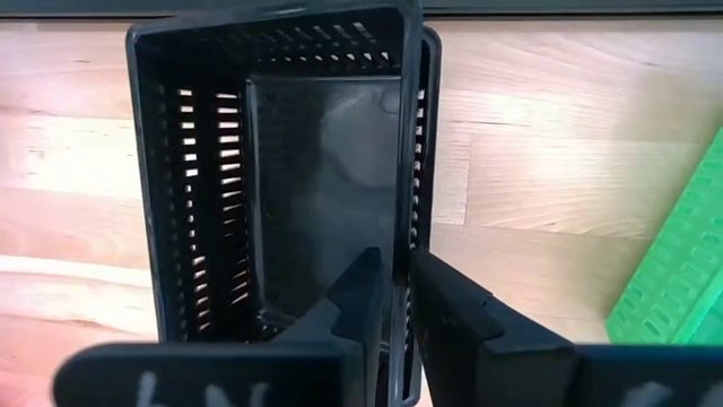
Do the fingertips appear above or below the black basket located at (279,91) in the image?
In the image, the fingertips are below the black basket located at (279,91).

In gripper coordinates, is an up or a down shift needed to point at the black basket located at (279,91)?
In the gripper's own frame, pointing straight at the black basket located at (279,91) requires the gripper to move up.

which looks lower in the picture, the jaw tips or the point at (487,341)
In the picture, the point at (487,341) appears lower than the jaw tips.

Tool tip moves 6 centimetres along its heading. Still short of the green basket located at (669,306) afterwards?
No

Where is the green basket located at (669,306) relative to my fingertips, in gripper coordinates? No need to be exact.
It's 11 centimetres right, 3 centimetres down and 3 centimetres forward.

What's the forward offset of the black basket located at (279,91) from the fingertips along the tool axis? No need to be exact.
Roughly 9 centimetres.

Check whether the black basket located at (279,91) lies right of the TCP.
No

